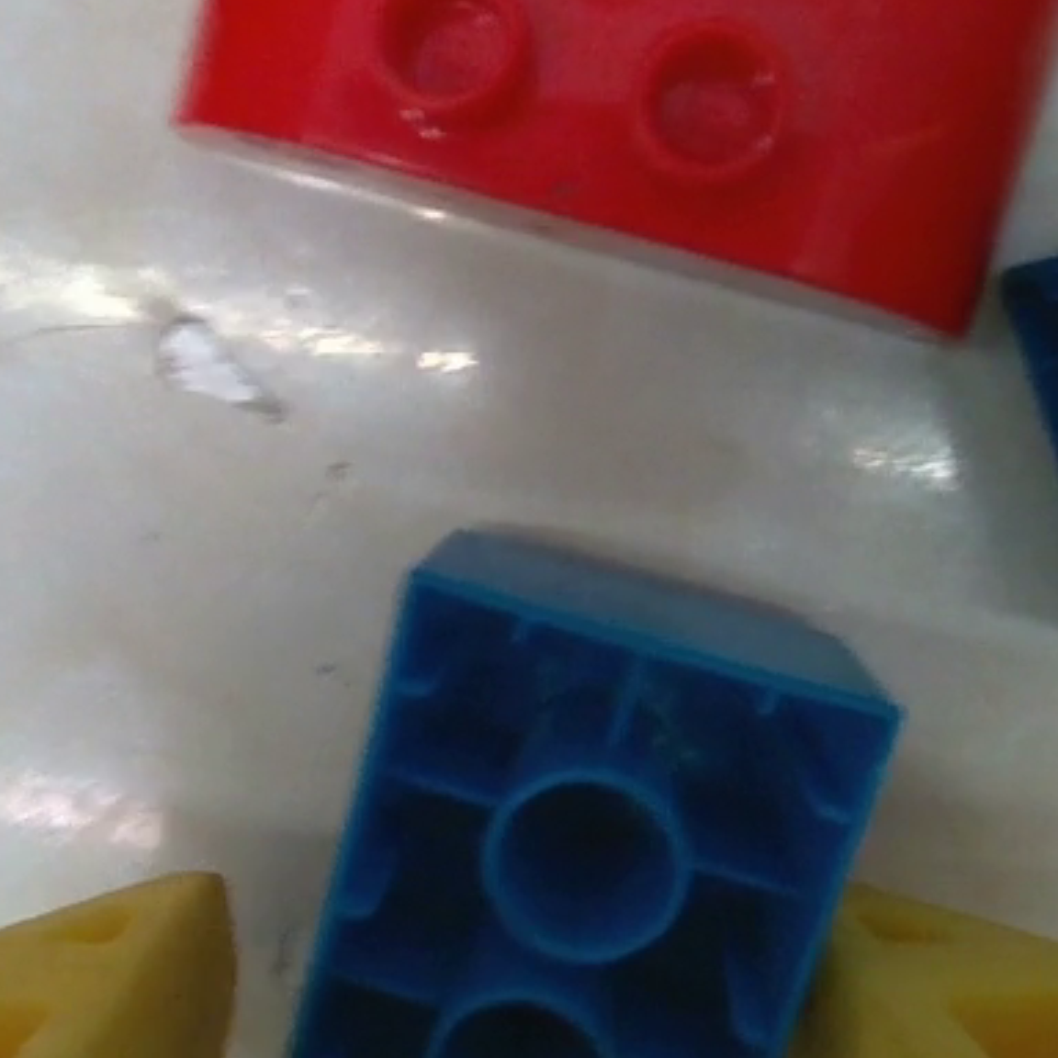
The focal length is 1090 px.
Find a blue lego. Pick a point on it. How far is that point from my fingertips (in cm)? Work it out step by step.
Where the fingertips would meet: at (498, 928), depth ≈ 9.3 cm
Blue lego: at (621, 770), depth ≈ 6.9 cm
Ahead = object depth − fingertip depth = 6.9 − 9.3 = -2.4 cm
Right of the fingertips ≈ 0.8 cm
Down from the fingertips ≈ -1.9 cm
Straight-line distance = √(ahead² + right² + down²) = √((-2.4)² + 0.8² + (-1.9)²) = 3.2 cm
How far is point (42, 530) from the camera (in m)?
0.095
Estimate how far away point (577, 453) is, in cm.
8.9
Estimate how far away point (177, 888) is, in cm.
8.5
